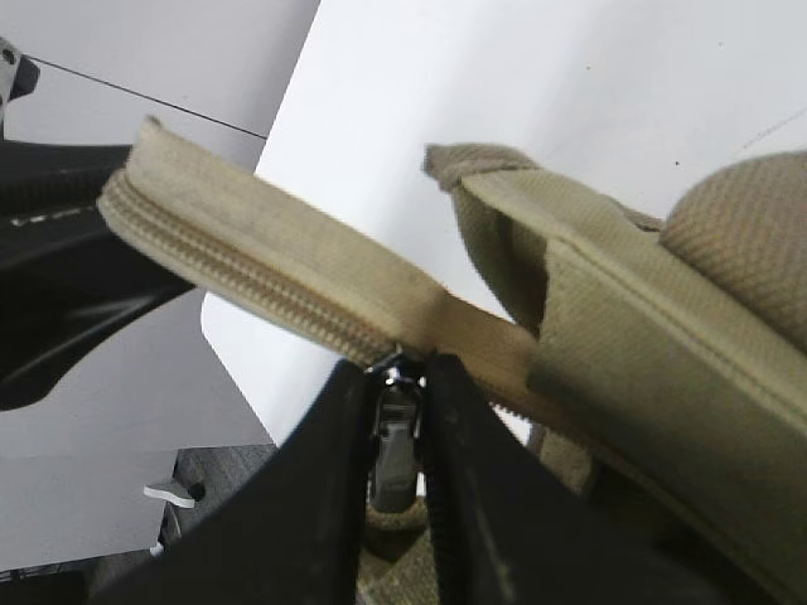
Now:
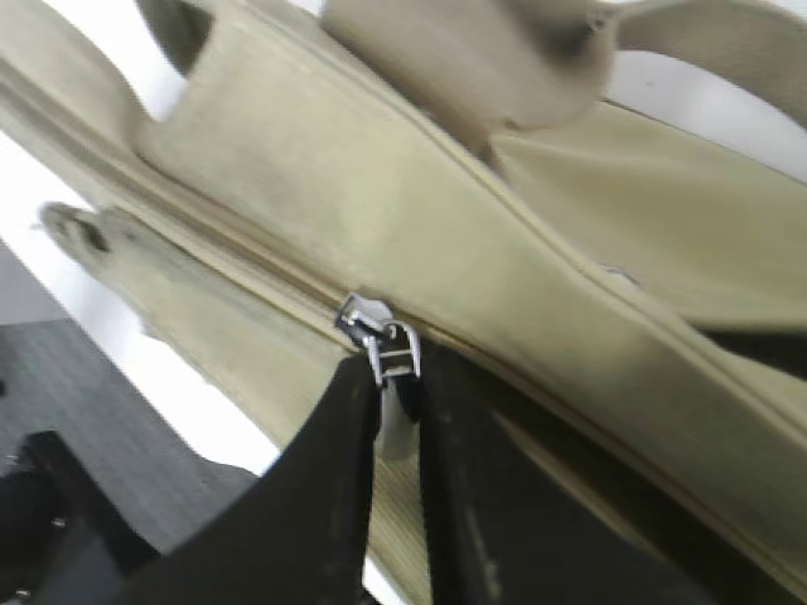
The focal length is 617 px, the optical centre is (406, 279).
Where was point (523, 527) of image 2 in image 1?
on the gripper
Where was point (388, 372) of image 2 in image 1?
moved
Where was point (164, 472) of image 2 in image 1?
out of view
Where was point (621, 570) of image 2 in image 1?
on the gripper
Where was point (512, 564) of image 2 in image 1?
on the gripper
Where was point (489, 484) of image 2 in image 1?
on the gripper
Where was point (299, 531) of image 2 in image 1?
on the gripper
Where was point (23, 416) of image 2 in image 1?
hidden
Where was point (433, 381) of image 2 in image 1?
on the gripper
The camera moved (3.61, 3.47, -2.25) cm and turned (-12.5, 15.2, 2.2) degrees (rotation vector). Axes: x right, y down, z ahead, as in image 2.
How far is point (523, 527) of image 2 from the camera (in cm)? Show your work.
Match in image 1: it moves with the camera, so can't triangulate
Depth by eye ≈ 6.7 cm
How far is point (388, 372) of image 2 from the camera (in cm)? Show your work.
Match in image 1: it moved, so can't triangulate
Depth by eye ≈ 11.3 cm
